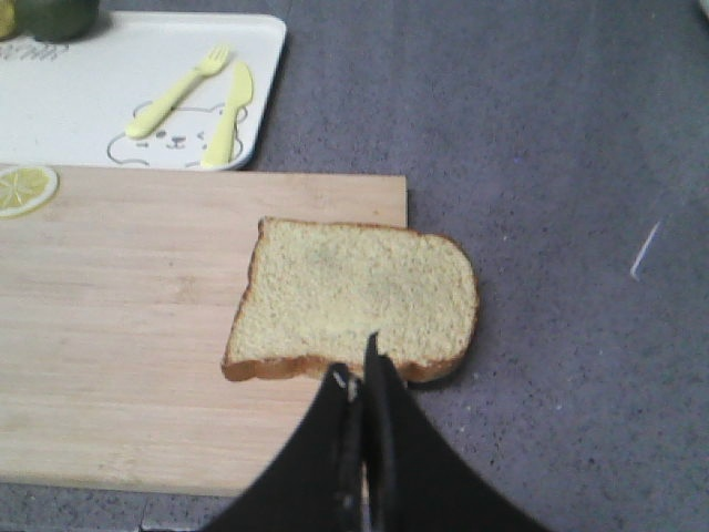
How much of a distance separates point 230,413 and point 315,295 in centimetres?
8.2

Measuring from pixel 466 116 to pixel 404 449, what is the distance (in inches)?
17.99

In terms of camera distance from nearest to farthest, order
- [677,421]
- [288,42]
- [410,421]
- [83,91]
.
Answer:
1. [410,421]
2. [677,421]
3. [83,91]
4. [288,42]

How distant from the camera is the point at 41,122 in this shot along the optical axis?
0.496 metres

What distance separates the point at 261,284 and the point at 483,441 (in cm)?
15.7

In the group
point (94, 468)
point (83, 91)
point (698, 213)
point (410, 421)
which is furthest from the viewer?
point (83, 91)

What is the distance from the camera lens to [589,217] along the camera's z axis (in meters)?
0.409

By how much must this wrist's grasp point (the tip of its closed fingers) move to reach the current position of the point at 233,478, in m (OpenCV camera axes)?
(-0.063, 0.082, 0.161)

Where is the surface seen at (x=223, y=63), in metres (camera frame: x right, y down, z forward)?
(-0.128, -0.190, 0.549)

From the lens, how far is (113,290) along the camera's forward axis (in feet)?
1.165

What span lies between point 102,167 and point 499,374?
333mm

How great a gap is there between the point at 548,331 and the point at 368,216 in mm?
144

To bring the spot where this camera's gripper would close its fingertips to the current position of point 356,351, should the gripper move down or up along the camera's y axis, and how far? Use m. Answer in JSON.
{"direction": "down", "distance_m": 0.023}

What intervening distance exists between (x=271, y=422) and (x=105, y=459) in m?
0.086

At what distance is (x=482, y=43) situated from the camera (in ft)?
1.926

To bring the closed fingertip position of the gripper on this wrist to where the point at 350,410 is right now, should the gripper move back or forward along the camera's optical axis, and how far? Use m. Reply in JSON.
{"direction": "back", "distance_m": 0.026}

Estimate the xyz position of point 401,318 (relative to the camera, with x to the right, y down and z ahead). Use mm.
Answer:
(29, 38, 316)

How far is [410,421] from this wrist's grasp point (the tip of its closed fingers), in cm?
3.1

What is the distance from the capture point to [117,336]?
33.3cm

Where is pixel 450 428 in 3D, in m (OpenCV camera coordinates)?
(0.056, 0.098, 0.307)

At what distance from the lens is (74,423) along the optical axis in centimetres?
29.7

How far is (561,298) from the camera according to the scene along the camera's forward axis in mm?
362

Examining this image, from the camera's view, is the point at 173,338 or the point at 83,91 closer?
the point at 173,338

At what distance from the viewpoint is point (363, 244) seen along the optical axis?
354 millimetres

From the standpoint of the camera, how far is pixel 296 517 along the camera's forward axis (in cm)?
6.3

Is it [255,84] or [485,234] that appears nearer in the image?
[485,234]

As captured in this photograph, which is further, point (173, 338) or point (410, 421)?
point (173, 338)
